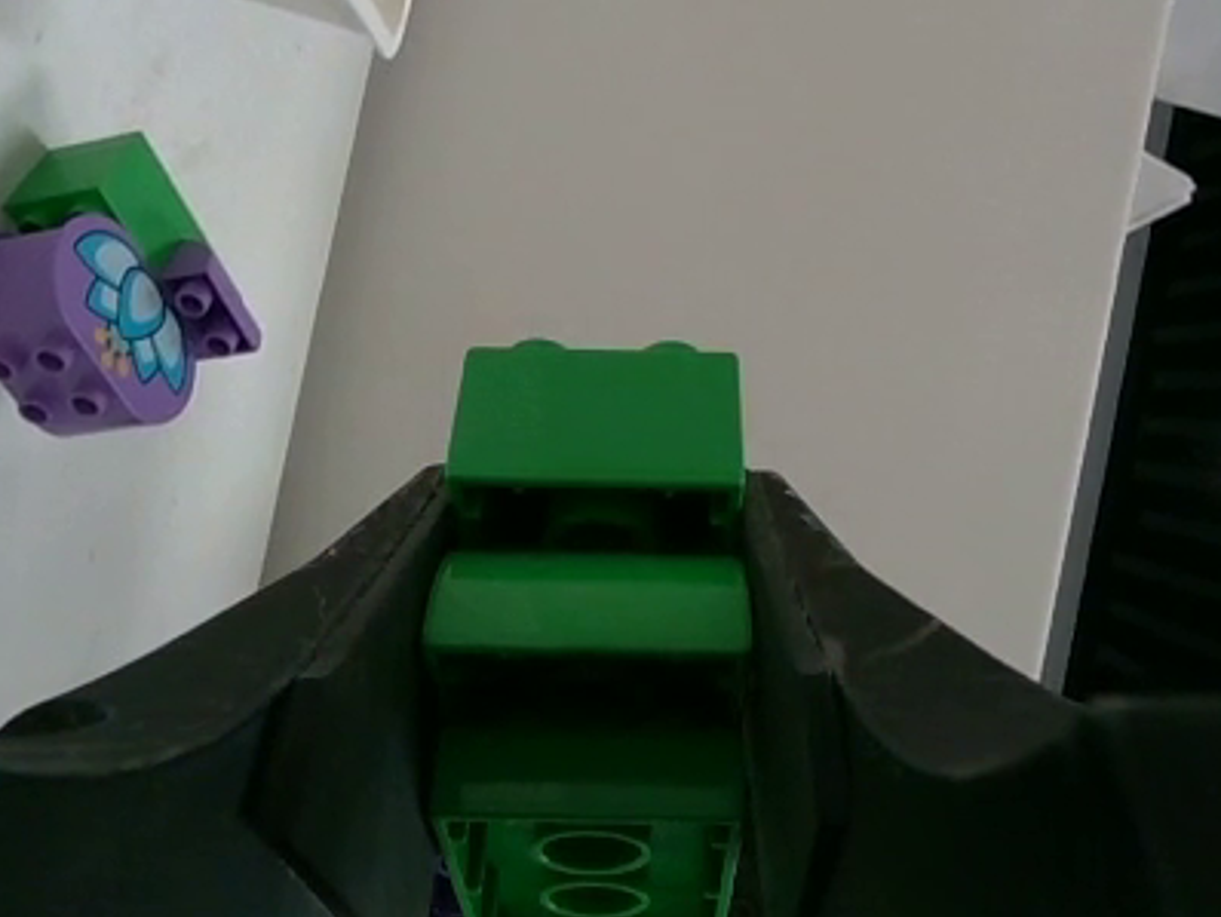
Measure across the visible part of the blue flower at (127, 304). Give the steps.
Physical span ≈ 4.5 cm
Opposite edges: (93, 235), (167, 383)
Span in the image = √((167 − 93)² + (383 − 235)²) = 165 px
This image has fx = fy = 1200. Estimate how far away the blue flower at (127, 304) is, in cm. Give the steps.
Distance = focal length × physical span / span in the image = 1200 × 4.5 / 165 = 32.7 cm
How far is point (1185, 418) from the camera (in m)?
4.033
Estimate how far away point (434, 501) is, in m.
0.128
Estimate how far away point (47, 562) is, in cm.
40.5
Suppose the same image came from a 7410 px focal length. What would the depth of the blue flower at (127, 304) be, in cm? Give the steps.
Distance = focal length × physical span / span in the image = 7410 × 4.5 / 165 = 202.1 cm
